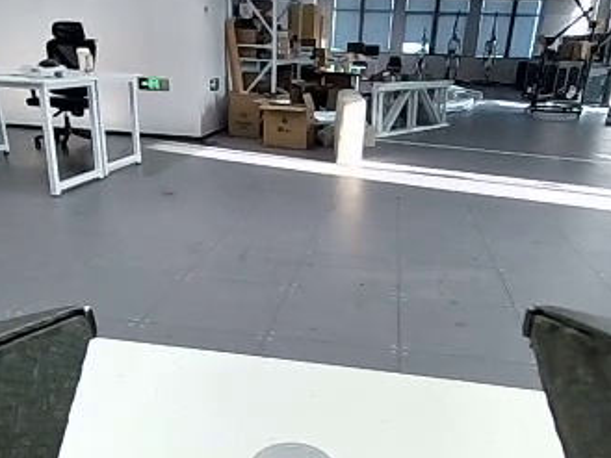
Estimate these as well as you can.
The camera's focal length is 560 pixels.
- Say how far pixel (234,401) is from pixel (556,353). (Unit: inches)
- 14.3 inches
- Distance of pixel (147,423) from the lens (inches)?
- 15.3 inches
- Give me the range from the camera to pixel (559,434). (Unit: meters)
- 0.085 meters
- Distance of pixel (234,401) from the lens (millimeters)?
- 419 millimeters
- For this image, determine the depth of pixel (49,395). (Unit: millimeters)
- 83 millimeters
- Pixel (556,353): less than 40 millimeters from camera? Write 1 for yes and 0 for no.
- 0
